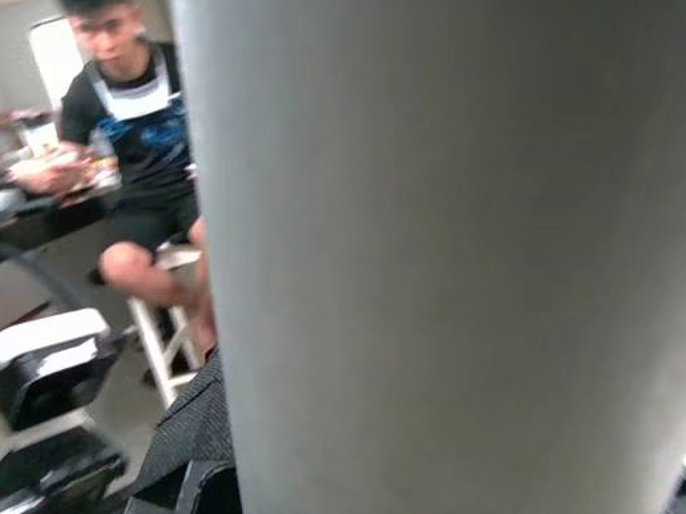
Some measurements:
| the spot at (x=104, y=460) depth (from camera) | 25.0 cm. |
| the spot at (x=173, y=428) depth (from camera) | 7.3 cm. |
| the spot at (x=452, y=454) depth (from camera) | 5.3 cm. |
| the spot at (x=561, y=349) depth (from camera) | 4.7 cm. |
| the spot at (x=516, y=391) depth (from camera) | 4.9 cm. |
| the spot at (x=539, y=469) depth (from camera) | 5.4 cm. |
